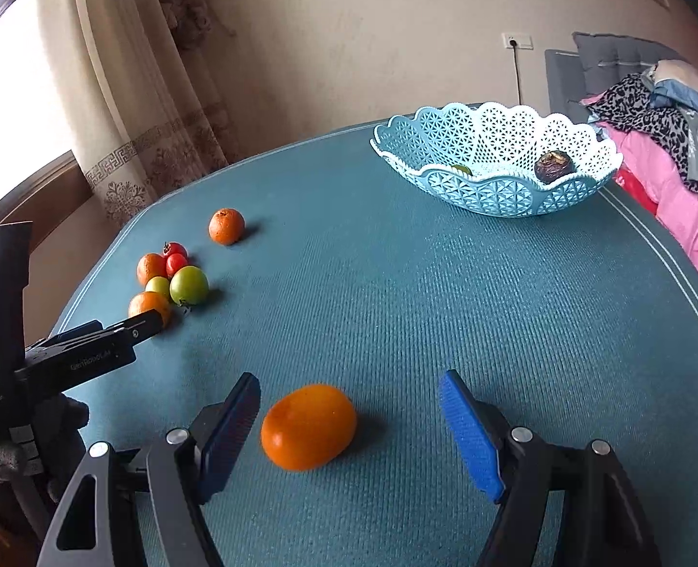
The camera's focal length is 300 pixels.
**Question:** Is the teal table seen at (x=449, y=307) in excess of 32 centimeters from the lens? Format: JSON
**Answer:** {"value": false}

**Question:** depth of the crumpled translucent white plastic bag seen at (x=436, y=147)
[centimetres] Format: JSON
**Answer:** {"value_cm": null}

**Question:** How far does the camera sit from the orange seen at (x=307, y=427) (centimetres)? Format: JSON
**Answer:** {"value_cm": 10.6}

